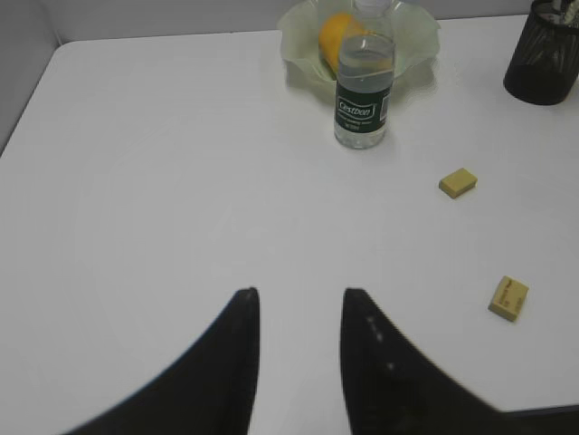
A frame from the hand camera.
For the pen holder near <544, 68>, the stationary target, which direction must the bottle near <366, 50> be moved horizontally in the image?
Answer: right
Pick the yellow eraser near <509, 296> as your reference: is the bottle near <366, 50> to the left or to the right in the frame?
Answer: left
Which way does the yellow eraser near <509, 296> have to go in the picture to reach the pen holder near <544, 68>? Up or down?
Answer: up
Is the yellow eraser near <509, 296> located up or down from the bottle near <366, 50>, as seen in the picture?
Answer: down
